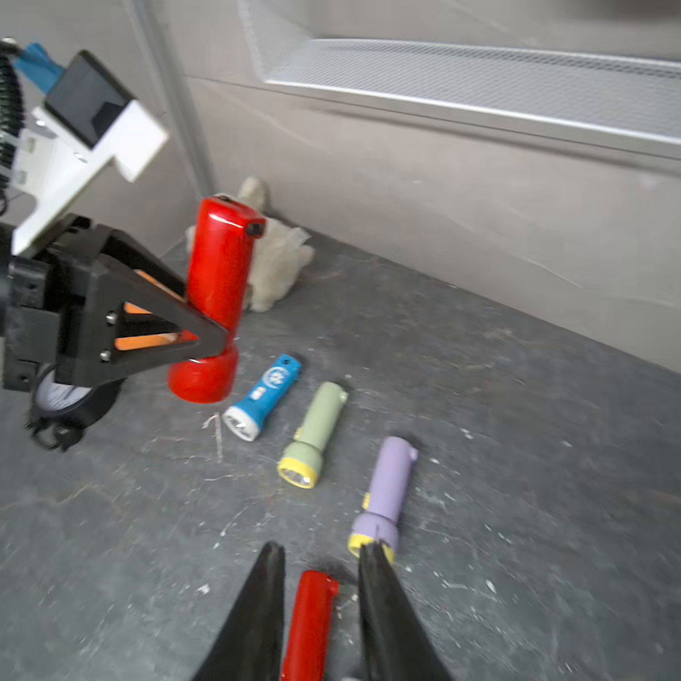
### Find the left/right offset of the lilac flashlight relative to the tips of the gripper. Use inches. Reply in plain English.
Just about 1.8 in right.

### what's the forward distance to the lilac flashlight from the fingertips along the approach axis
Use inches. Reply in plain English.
7.8 in from the fingertips.

